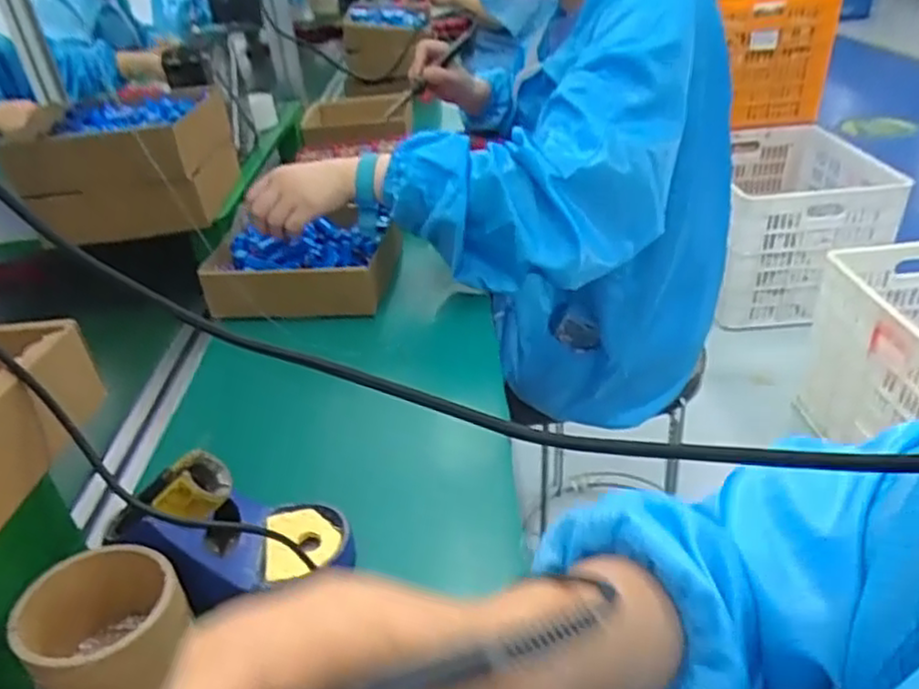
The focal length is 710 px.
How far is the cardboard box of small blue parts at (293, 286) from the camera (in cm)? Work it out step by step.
Endpoints: (198, 268), (397, 267)
Physical size ≈ 23.1 cm
Size in the image = sqrt((397 - 198)^2 + (268 - 267)^2) = 199 px
Distance = focal length * physical size / size in the image = 710 * 23.1 / 199 = 82.4 cm
